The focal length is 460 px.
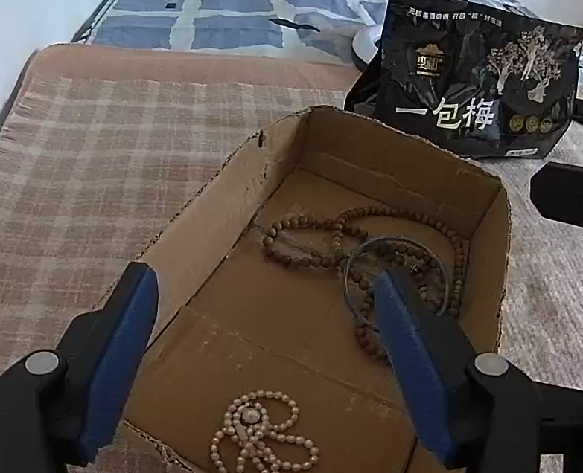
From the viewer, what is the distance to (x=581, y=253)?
35.3 cm

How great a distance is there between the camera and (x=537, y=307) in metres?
0.311

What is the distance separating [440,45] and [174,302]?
29.2 cm

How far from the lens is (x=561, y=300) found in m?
0.315

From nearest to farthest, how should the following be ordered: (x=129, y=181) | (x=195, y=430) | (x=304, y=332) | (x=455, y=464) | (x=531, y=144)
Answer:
(x=455, y=464), (x=195, y=430), (x=304, y=332), (x=129, y=181), (x=531, y=144)

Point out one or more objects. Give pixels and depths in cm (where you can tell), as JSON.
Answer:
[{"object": "cardboard tray", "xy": [418, 164], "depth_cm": 33.3}, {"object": "pearl necklace", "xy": [261, 443]}]

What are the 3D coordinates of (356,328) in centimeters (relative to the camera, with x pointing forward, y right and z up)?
(27.6, 4.0, -5.7)

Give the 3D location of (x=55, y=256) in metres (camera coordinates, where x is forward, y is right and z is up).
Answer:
(0.281, -0.158, -0.018)

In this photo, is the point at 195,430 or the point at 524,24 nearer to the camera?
the point at 195,430

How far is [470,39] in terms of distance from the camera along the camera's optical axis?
1.153 feet

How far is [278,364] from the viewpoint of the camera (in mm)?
254

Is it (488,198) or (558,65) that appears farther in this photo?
(558,65)

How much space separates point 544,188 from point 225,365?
0.605 ft

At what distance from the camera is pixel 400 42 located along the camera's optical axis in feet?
1.119

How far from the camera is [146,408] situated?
221 millimetres

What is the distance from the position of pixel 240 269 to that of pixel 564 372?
0.237m

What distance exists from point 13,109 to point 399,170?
35.9 cm

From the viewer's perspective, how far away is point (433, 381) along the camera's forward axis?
0.272 ft
